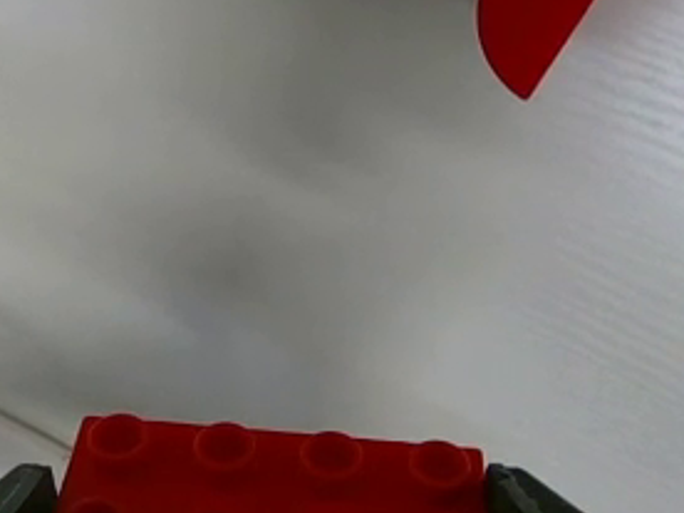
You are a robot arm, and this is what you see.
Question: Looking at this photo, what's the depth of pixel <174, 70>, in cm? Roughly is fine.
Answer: 26 centimetres

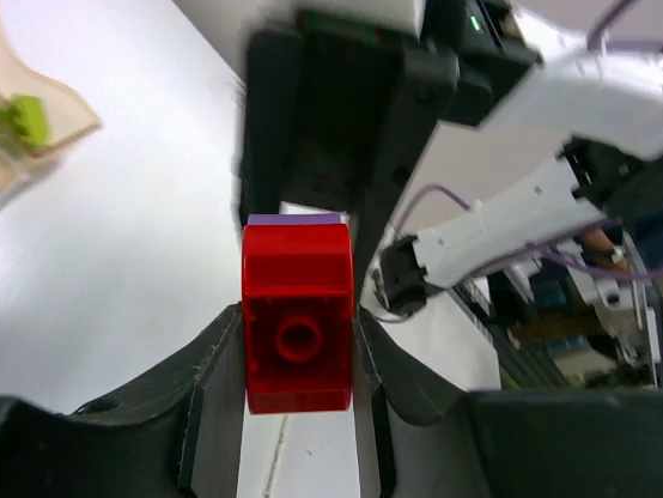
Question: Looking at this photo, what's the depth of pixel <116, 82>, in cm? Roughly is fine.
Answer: 52 centimetres

